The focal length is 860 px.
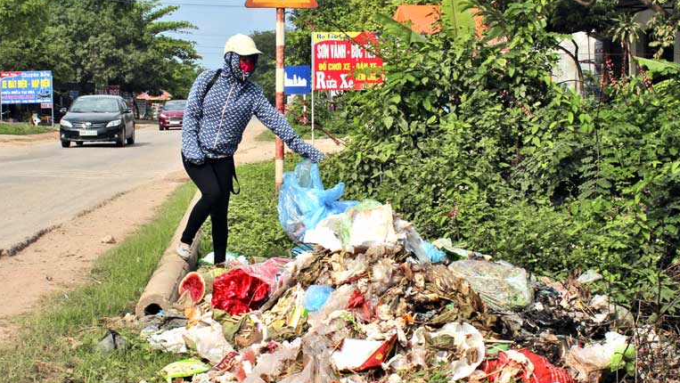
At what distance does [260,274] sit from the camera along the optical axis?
5.98 metres

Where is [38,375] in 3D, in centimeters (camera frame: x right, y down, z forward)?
(-156, 95, 451)

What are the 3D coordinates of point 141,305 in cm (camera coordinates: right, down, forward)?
(-132, 76, 577)

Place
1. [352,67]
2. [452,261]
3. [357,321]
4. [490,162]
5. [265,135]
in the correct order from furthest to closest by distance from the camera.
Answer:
[265,135]
[352,67]
[490,162]
[452,261]
[357,321]

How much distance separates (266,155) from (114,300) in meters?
16.3

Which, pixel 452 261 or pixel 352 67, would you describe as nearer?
pixel 452 261

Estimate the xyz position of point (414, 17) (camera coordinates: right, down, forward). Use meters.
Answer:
(2.17, -5.06, 24.79)

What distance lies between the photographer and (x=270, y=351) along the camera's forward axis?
15.4ft

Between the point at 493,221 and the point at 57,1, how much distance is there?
208 feet

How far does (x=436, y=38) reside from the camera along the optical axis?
8.36 metres

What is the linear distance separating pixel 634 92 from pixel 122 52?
59.0m

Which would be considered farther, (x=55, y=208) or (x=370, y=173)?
(x=55, y=208)

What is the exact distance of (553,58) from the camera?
8.14 meters

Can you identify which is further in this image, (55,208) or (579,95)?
(55,208)

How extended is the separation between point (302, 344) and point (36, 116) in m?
40.2

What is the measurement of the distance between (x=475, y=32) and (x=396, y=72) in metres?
1.44

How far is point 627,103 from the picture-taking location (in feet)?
22.8

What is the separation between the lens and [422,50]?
815 centimetres

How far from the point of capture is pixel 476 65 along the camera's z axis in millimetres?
8145

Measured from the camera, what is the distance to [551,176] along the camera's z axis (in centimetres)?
720

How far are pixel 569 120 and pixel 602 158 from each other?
691 mm

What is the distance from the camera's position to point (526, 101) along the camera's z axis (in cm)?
802

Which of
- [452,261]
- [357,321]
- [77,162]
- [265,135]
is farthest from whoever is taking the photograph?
[265,135]
